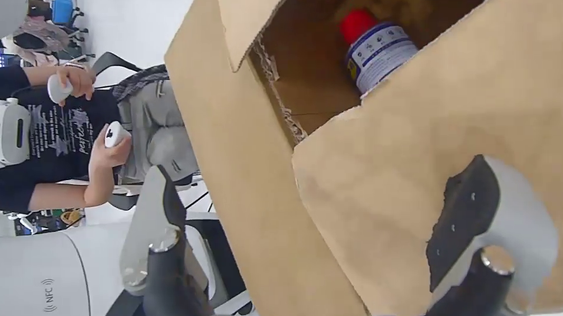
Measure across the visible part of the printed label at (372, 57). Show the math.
Physical span ≈ 6.4 cm
Edge pixels: (351, 75), (404, 32)
Span in the image = √((404 - 351)² + (75 - 32)²) = 68 px
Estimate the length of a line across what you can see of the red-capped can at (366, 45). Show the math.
Physical span ≈ 5.9 cm
Edge pixels: (346, 63), (394, 23)
Span in the image = √((394 - 346)² + (63 - 23)²) = 62 px
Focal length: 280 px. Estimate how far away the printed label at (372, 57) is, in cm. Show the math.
Distance = focal length × physical span / span in the image = 280 × 6.4 / 68 = 26.4 cm
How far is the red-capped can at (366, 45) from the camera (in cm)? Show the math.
Distance = focal length × physical span / span in the image = 280 × 5.9 / 62 = 26.6 cm
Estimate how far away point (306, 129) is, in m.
0.22
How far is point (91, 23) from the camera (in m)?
2.68
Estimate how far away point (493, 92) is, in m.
0.11
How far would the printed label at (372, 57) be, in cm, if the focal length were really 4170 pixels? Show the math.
Distance = focal length × physical span / span in the image = 4170 × 6.4 / 68 = 392.5 cm
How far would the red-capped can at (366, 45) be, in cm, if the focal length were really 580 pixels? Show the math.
Distance = focal length × physical span / span in the image = 580 × 5.9 / 62 = 55.2 cm
